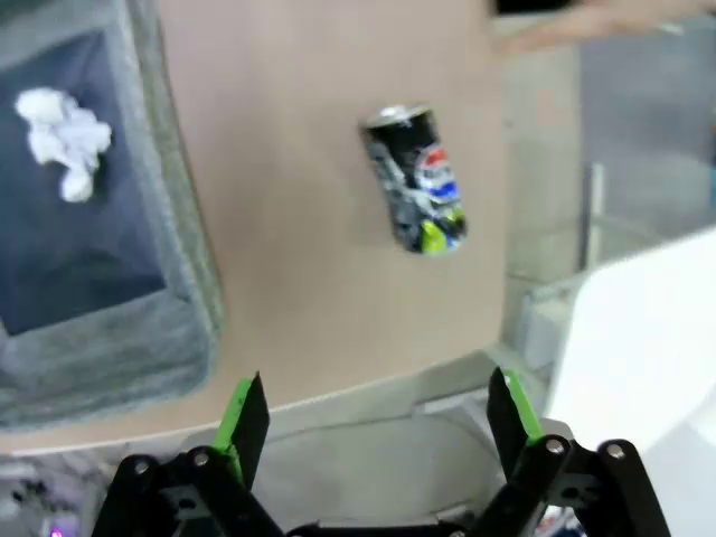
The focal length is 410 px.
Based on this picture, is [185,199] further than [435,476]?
No

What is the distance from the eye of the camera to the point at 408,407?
1674mm

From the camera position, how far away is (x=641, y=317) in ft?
1.767

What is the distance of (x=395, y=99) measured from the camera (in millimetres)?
301

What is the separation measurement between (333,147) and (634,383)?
2.235 ft

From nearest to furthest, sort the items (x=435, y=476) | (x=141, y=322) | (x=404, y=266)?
(x=141, y=322) → (x=404, y=266) → (x=435, y=476)

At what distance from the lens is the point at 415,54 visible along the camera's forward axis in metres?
0.293

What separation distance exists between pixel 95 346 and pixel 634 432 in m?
0.987

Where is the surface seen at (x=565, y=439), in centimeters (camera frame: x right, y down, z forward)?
(5.5, 4.3, 9.3)

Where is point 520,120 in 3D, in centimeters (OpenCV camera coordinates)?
(60.0, -56.8, 134.1)

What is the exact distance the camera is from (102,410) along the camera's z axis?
228 millimetres

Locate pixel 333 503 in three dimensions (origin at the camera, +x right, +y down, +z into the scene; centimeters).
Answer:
(-10.5, 111.6, 181.5)

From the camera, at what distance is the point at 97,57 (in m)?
0.210

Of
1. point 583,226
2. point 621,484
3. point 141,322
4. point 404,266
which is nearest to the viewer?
point 621,484

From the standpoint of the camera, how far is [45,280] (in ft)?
0.830

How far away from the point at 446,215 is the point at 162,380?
0.763 ft

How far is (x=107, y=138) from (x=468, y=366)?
164.6 centimetres

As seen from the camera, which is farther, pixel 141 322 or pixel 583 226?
pixel 583 226

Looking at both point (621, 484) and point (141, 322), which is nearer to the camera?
point (621, 484)

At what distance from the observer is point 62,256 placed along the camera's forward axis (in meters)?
0.253

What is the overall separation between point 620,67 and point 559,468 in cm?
199.8

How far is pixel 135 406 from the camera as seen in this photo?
23.3 cm

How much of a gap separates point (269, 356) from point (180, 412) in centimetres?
10.2
